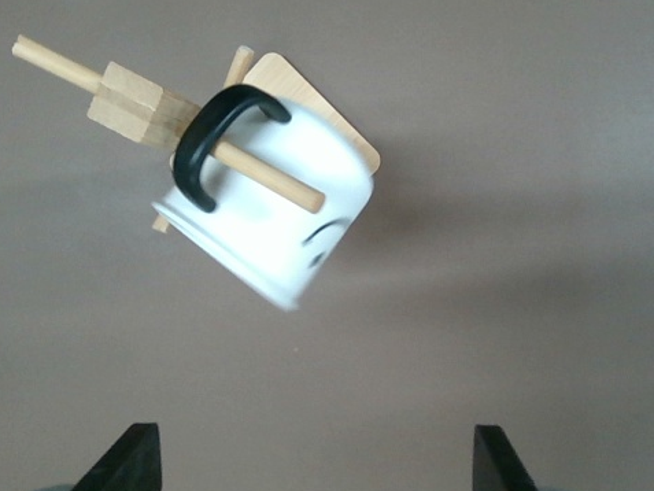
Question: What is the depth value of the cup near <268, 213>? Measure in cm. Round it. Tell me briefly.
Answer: The camera is 27 cm from the cup near <268, 213>.

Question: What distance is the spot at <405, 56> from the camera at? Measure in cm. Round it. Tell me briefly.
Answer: Around 54 cm.

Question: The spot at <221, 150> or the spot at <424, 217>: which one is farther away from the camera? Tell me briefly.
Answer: I think the spot at <424, 217>.

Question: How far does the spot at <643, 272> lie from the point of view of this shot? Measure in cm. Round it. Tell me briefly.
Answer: The spot at <643, 272> sits about 53 cm away.

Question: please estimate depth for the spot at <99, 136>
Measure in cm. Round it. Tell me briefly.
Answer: Roughly 57 cm from the viewpoint.

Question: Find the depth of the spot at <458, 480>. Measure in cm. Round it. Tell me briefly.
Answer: It's 57 cm away.

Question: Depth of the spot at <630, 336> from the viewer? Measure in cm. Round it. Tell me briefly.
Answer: 54 cm.

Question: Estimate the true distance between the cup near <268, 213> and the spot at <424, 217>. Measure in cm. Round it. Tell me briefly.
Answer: roughly 31 cm

